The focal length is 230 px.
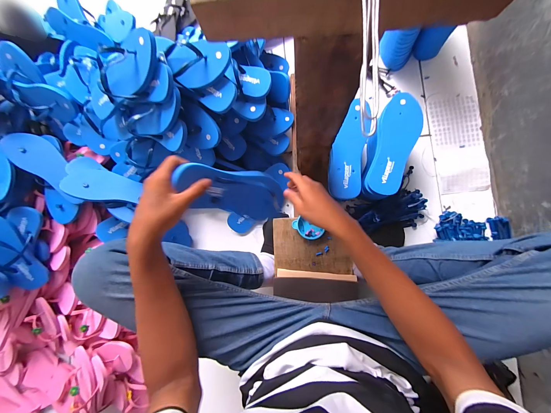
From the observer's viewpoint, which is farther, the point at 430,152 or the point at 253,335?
the point at 430,152

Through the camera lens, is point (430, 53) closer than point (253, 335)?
No

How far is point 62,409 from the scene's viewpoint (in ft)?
2.16

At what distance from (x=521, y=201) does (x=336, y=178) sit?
1.468 ft

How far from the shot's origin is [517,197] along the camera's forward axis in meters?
0.56

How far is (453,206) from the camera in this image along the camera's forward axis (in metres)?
0.64

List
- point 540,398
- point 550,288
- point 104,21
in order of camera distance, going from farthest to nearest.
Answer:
point 104,21 → point 540,398 → point 550,288

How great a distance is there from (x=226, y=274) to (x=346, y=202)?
1.306 feet

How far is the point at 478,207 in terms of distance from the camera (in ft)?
2.06

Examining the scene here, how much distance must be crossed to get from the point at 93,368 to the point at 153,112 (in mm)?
675

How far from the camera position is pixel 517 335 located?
1.075ft

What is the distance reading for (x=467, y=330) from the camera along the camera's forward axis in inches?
13.92

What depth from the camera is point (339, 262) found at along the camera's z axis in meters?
0.58

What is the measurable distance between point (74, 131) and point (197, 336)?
0.63 metres

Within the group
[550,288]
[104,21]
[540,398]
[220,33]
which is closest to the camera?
[220,33]

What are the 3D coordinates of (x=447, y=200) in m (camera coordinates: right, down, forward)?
(0.481, -0.018, 0.645)

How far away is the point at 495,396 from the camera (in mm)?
242

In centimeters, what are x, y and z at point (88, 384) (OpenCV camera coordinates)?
(-49.2, 46.9, 61.0)

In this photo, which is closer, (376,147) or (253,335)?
(253,335)

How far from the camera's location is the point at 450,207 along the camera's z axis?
2.108 ft

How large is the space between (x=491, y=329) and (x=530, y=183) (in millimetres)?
404

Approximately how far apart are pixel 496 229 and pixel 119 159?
102.8cm

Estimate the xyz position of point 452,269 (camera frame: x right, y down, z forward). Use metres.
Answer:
(0.326, 0.116, 0.427)
